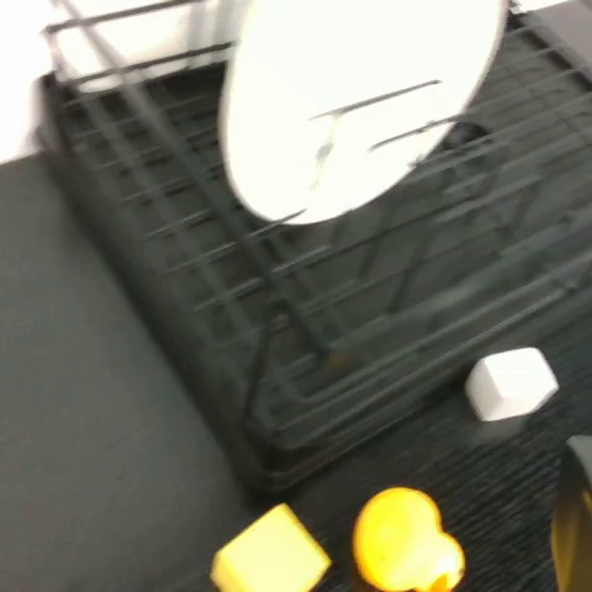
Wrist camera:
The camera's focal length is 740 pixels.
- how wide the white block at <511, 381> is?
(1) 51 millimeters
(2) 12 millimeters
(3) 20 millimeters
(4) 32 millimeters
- (1)
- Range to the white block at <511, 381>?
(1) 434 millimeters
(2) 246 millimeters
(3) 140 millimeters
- (1)
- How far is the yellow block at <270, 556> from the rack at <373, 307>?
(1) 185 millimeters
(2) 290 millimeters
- (1)
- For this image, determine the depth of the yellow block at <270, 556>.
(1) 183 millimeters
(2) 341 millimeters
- (2)
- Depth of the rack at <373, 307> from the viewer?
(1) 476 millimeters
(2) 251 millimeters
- (1)
